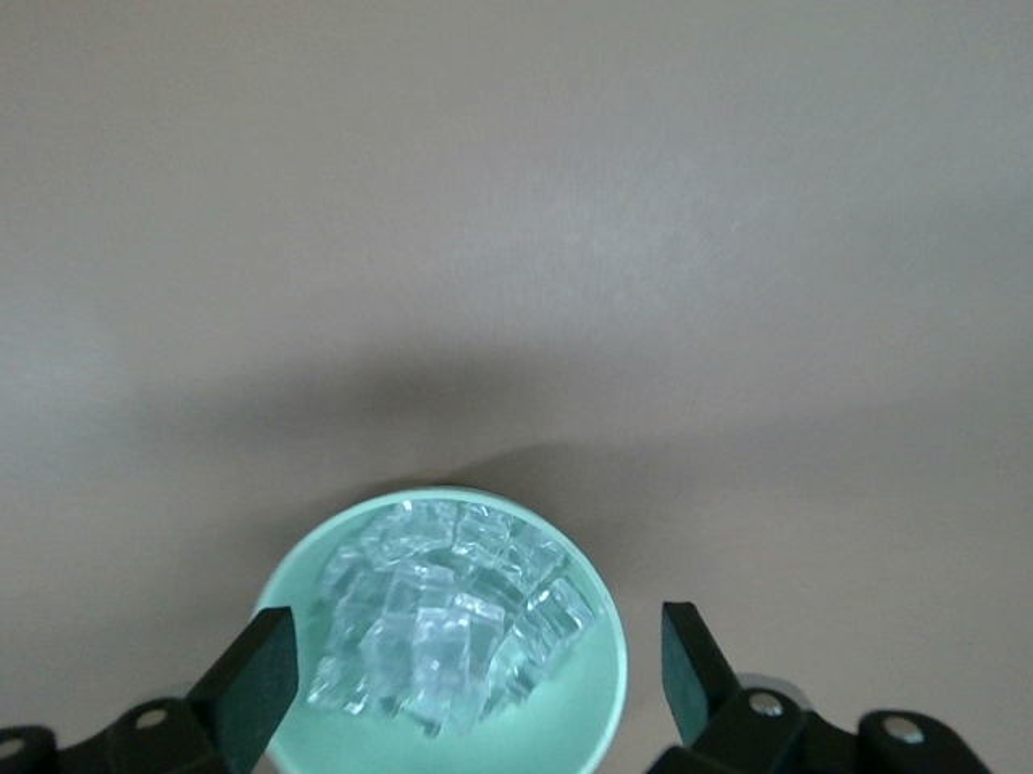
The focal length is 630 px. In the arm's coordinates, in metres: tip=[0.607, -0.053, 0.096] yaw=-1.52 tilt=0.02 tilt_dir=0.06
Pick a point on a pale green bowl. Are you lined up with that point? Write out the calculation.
Pale green bowl: pixel (560, 732)
Where the gripper would land: (490, 522)
Gap right in the picture ≈ 0.027 m
Gap up in the picture ≈ -0.082 m
Picture right, in the arm's axes = (cos(yaw), sin(yaw)) = (cos(-1.52), sin(-1.52)) = (0.051, -0.999)
Picture up, in the arm's axes = (-sin(yaw), cos(yaw)) = (0.999, 0.051)
Move = gap right · picture right + gap up · picture up = 0.027 · (0.051, -0.999) + (-0.082) · (0.999, 0.051) = (-0.081, -0.031) m
Target = tip + move = (0.607, -0.053) + (-0.081, -0.031) = (0.526, -0.084) m
Distance to move = √((-0.081)² + (-0.031)²) = 0.087 m
Lined up (within 0.02 m)? 0.087 ≥ 0.02, so no
